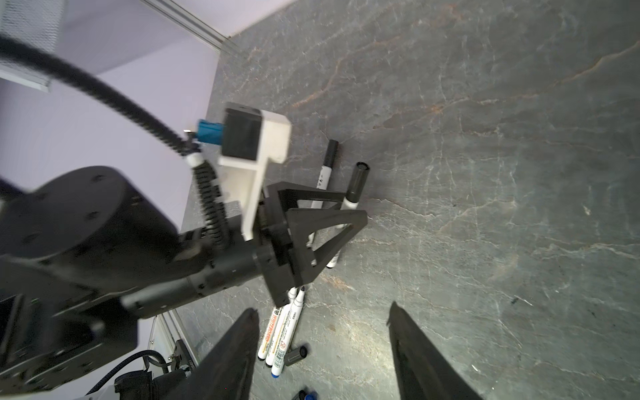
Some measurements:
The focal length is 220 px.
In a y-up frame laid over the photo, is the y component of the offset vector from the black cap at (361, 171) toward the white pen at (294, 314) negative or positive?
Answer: negative
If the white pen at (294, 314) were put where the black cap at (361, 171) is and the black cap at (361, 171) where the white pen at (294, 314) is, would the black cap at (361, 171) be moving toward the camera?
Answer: no
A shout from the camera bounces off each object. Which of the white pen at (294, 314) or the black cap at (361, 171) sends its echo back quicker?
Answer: the black cap
